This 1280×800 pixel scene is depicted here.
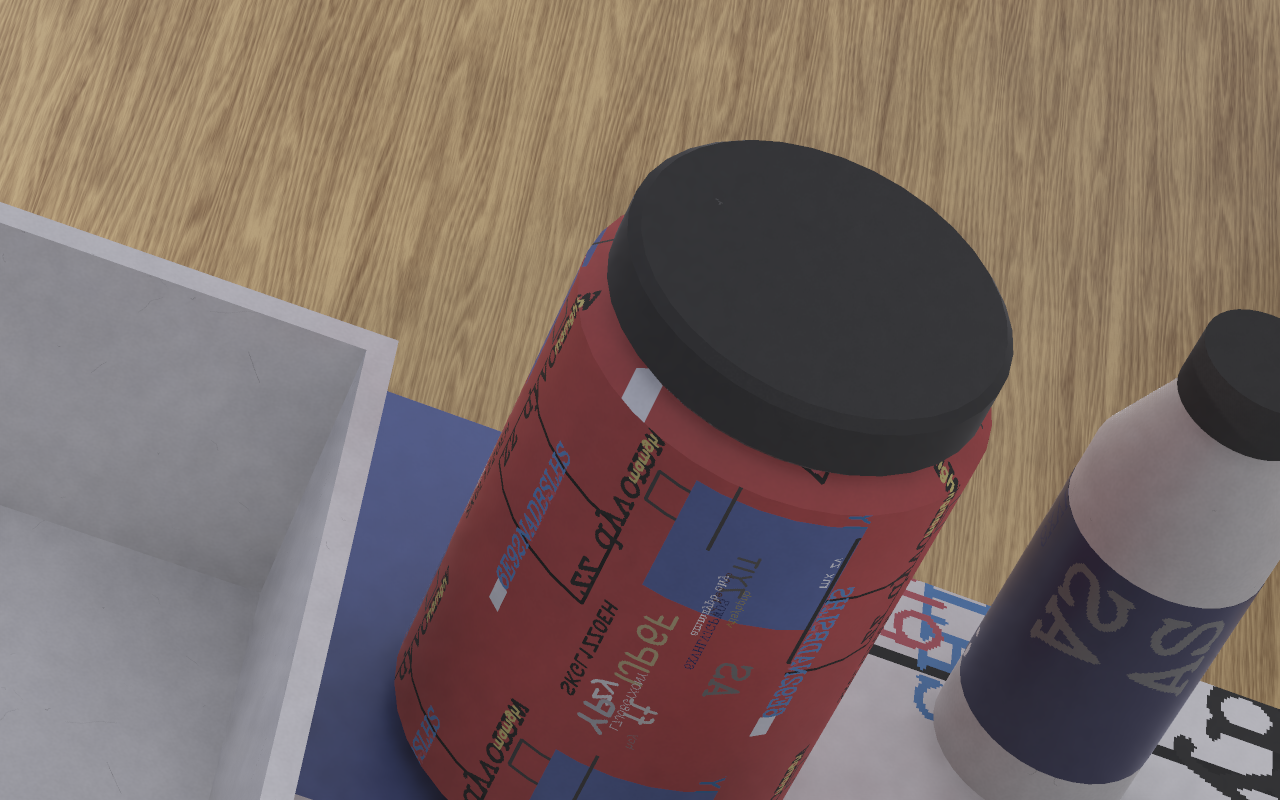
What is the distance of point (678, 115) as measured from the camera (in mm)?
2170

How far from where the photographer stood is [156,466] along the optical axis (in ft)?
2.809

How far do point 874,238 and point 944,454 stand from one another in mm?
47

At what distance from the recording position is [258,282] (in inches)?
77.44

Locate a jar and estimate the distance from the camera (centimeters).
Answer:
(707, 487), 77.8 centimeters

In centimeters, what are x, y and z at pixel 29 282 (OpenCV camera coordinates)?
(-11.9, -2.3, 82.8)

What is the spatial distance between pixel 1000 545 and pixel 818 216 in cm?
122.7

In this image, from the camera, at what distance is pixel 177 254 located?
77.19 inches

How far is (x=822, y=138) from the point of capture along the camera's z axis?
220.0 centimetres

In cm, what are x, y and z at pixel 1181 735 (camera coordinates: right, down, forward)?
(12.1, 7.5, 95.1)

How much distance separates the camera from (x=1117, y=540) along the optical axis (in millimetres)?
865

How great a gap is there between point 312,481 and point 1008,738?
16.3 centimetres

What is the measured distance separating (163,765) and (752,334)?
0.153 m

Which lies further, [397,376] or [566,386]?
[397,376]

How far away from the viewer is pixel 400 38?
2134 millimetres

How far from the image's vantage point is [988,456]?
6.776 feet

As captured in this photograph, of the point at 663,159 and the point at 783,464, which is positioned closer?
the point at 783,464

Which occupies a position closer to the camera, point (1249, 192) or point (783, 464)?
point (783, 464)
